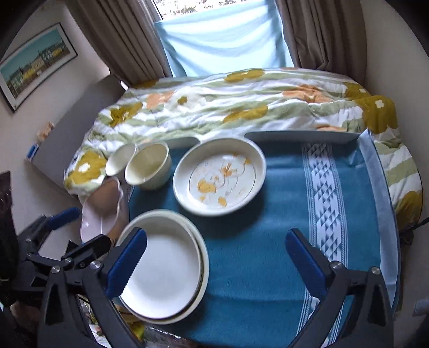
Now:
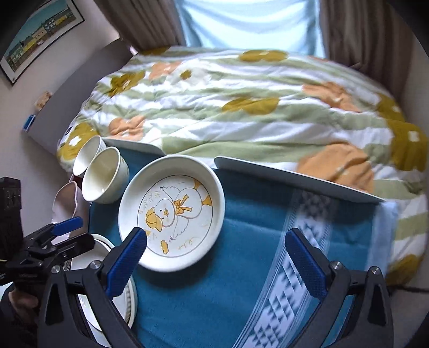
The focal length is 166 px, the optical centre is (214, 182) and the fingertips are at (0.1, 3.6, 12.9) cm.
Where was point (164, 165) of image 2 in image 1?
[206, 147]
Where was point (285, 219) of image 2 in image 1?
[303, 161]
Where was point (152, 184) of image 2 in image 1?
[197, 163]
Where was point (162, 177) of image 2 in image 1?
[204, 157]
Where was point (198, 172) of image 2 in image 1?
[235, 145]
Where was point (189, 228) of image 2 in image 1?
[239, 182]
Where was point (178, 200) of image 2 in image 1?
[223, 168]
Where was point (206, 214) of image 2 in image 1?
[249, 170]
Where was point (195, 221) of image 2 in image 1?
[242, 176]
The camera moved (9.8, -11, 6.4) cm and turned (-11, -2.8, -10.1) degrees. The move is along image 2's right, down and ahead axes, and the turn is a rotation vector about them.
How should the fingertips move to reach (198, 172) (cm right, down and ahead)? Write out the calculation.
Match in image 1: (235, 145)
Lens distortion: small
With the camera's turn undone = (235, 145) rotated by (11, 2.8, 10.1) degrees = (254, 115)
Disparity in y = 115 - 172 = -57 px
Pixels from centre = 115 - 182 = -67 px
Depth = (focal length * move down - pixels from centre * move ahead) / disparity = (166 * (-11) - (-67) * 6.4) / (-57) = (-1826 - (-428.8)) / (-57) = -1397.2 / (-57) = 24.5 cm
Right of the camera = (x - centre x) * depth / focal length = (198 - 214) * 24.5 / 166 = -2.4 cm
Down from the camera = (y - centre y) * depth / focal length = (172 - 182) * 24.5 / 166 = -1.5 cm
From the fingertips = (right, down, depth) - fingertips = (-2.4, -1.5, 24.5) - (0.1, 3.6, 12.9) = (-2.5, -5.1, 11.6) cm
Would the fingertips close on that exact spot? no
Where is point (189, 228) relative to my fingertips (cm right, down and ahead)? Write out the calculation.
Match in image 1: (239, 182)
Lens distortion: small
With the camera's turn undone = (239, 182) rotated by (11, 2.8, 10.1) degrees = (250, 155)
Disparity in y = 155 - 228 = -73 px
Pixels from centre = 155 - 182 = -27 px
Depth = (focal length * move down - pixels from centre * move ahead) / disparity = (166 * (-11) - (-27) * 6.4) / (-73) = (-1826 - (-172.8)) / (-73) = -1653.2 / (-73) = 22.6 cm
Right of the camera: about -3.7 cm
Down from the camera: about 6.5 cm
From the fingertips = (right, down, depth) - fingertips = (-3.7, 6.5, 22.6) - (0.1, 3.6, 12.9) = (-3.8, 2.9, 9.7) cm
Would the fingertips close on that exact spot? no
